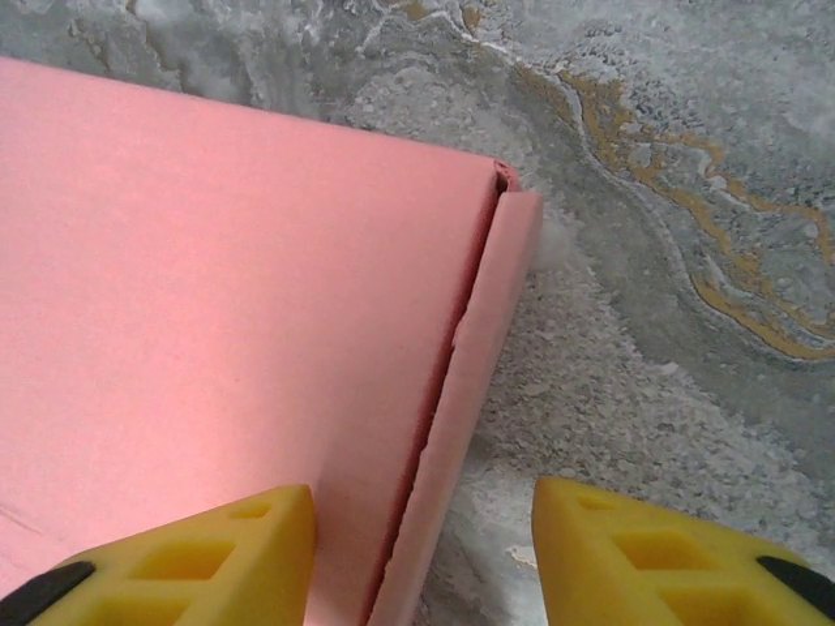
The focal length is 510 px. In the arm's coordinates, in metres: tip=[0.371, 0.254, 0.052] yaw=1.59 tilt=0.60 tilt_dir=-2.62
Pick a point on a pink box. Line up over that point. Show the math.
Pink box: at (256, 300)
Spot straight below the gripper: (425, 505)
Offset right in the image ~ -0.035 m
Offset up in the image ~ 0.040 m
Image right, in the arm's axes = (cos(yaw), sin(yaw)) = (cos(1.59), sin(1.59)) = (-0.019, 1.000)
Image up, in the arm's axes = (-sin(yaw), cos(yaw)) = (-1.000, -0.019)
Move = offset right * image right + offset up * image up = -0.035 * (-0.019, 1.000) + 0.040 * (-1.000, -0.019) = (-0.039, -0.036) m
New position = tip + move = (0.371, 0.254) + (-0.039, -0.036) = (0.332, 0.218) m
Length of the move = sqrt((-0.039)**2 + (-0.036)**2) = 0.053 m
Already lined up (within 0.02 m)? 0.053 >= 0.02, so no
